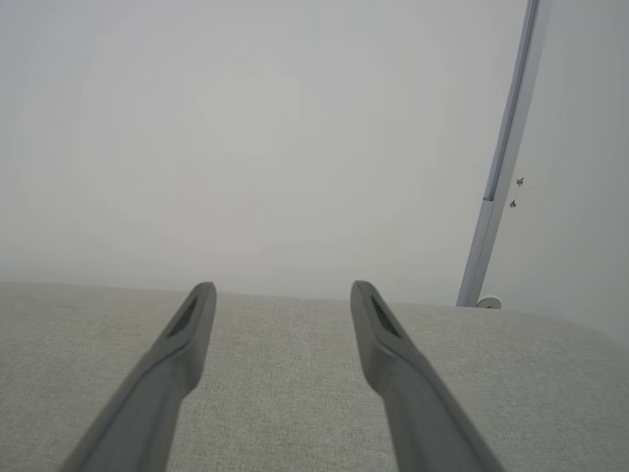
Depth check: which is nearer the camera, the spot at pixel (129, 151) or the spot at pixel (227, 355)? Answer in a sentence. From the camera's viewpoint, the closer of the spot at pixel (129, 151) and the spot at pixel (227, 355) is the spot at pixel (227, 355).
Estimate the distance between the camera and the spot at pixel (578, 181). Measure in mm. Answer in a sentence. The estimated depth of the spot at pixel (578, 181) from the camera is 609 mm.
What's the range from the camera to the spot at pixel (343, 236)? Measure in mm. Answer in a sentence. Seen from the camera, the spot at pixel (343, 236) lies at a depth of 562 mm.
